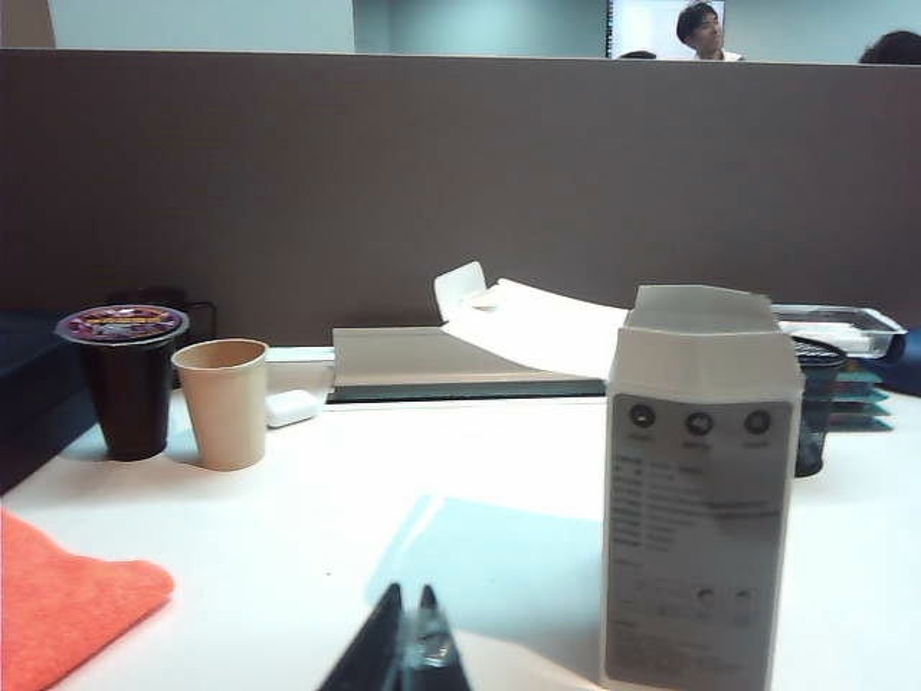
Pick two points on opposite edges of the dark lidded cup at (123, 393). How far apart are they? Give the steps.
Actual span ~ 13.2 cm
Edge pixels: (123, 305), (123, 461)
Span in pixels = 461 - 305 = 156 px
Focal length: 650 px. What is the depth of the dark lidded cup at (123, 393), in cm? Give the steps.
Depth = focal length * actual span / span in pixels = 650 * 13.2 / 156 = 55.0 cm
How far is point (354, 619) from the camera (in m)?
0.378
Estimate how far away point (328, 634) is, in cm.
36.7
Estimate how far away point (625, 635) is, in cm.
32.2
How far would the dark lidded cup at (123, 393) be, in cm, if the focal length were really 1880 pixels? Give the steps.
Depth = focal length * actual span / span in pixels = 1880 * 13.2 / 156 = 159.1 cm
